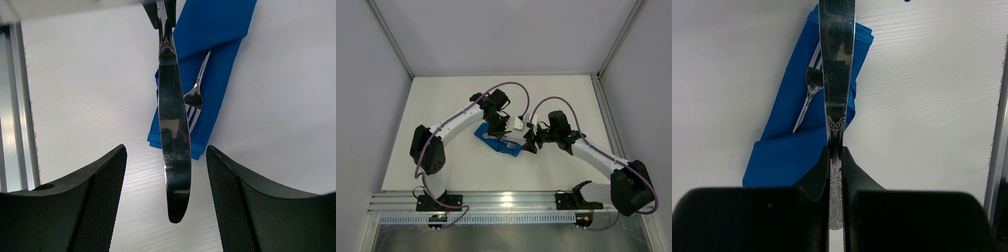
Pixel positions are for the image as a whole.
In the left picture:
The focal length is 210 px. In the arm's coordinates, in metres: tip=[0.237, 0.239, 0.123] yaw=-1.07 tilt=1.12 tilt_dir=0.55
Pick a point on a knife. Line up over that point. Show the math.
Knife: pixel (174, 136)
Going straight down, the gripper lands at: (164, 150)
Offset right in the picture ≈ 0.007 m
Offset up in the picture ≈ 0.009 m
Picture right, in the arm's axes = (cos(yaw), sin(yaw)) = (cos(-1.07), sin(-1.07)) = (0.480, -0.877)
Picture up, in the arm's axes = (-sin(yaw), cos(yaw)) = (0.877, 0.480)
Move = offset right × picture right + offset up × picture up = 0.007 × (0.480, -0.877) + 0.009 × (0.877, 0.480) = (0.011, -0.002) m
Target = tip + move = (0.237, 0.239) + (0.011, -0.002) = (0.248, 0.237) m
Length of the move = √(0.011² + (-0.002)²) = 0.011 m
Lined up before moving (within 0.02 m)? 0.011 < 0.02, so yes
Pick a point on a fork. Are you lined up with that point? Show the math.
Fork: pixel (195, 98)
Going straight down, the gripper lands at: (164, 150)
Offset right in the picture ≈ 0.026 m
Offset up in the picture ≈ 0.074 m
Picture right, in the arm's axes = (cos(yaw), sin(yaw)) = (cos(-1.07), sin(-1.07)) = (0.480, -0.877)
Picture up, in the arm's axes = (-sin(yaw), cos(yaw)) = (0.877, 0.480)
Move = offset right × picture right + offset up × picture up = 0.026 × (0.480, -0.877) + 0.074 × (0.877, 0.480) = (0.077, 0.013) m
Target = tip + move = (0.237, 0.239) + (0.077, 0.013) = (0.314, 0.252) m
Length of the move = √(0.077² + 0.013²) = 0.078 m
Lined up (within 0.02 m)? 0.078 ≥ 0.02, so no
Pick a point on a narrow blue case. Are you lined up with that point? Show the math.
Narrow blue case: pixel (216, 42)
Going straight down, the gripper lands at: (164, 150)
Offset right in the picture ≈ 0.053 m
Offset up in the picture ≈ 0.144 m
Picture right, in the arm's axes = (cos(yaw), sin(yaw)) = (cos(-1.07), sin(-1.07)) = (0.480, -0.877)
Picture up, in the arm's axes = (-sin(yaw), cos(yaw)) = (0.877, 0.480)
Move = offset right × picture right + offset up × picture up = 0.053 × (0.480, -0.877) + 0.144 × (0.877, 0.480) = (0.152, 0.023) m
Target = tip + move = (0.237, 0.239) + (0.152, 0.023) = (0.389, 0.262) m
Length of the move = √(0.152² + 0.023²) = 0.154 m
Lined up (within 0.02 m)? 0.154 ≥ 0.02, so no
